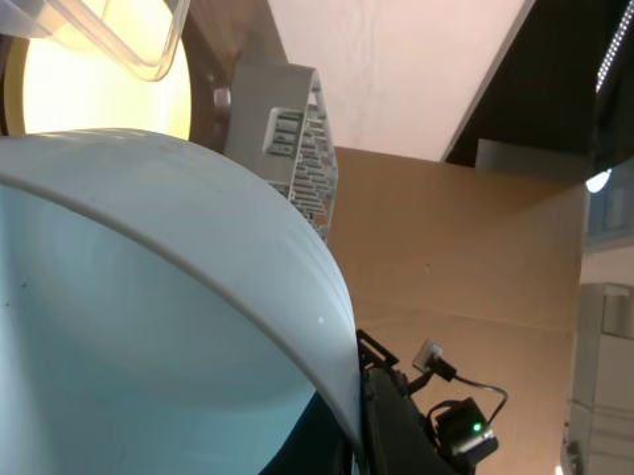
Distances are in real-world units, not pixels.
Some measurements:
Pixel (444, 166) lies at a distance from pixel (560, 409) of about 69.8 centimetres.
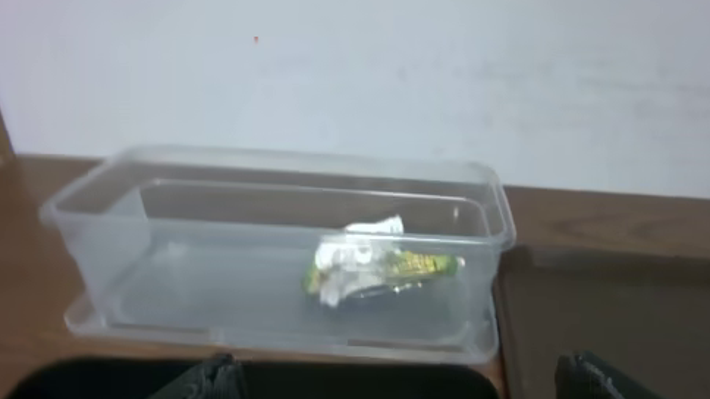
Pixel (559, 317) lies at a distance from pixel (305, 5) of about 43.7 centimetres.
